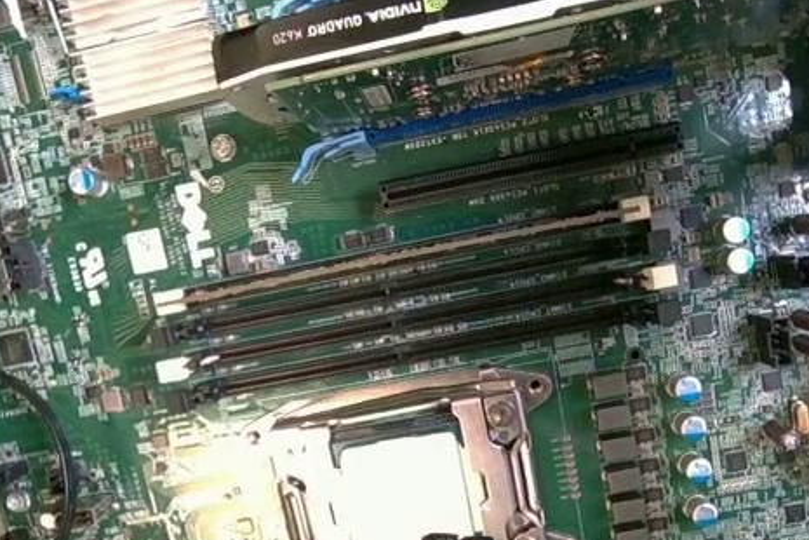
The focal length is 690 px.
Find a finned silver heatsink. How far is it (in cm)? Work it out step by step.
Position in the image: (138, 33)
Opposite edges: (74, 50), (207, 17)
Size in the image = √((207 − 74)² + (50 − 17)²) = 137 px
True size ≈ 4.2 cm
Distance = focal length × true size ÷ size in the image = 690 × 4.2 ÷ 137 = 21.2 cm
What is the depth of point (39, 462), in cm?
23.7
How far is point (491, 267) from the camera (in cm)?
21.3
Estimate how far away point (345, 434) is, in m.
0.222
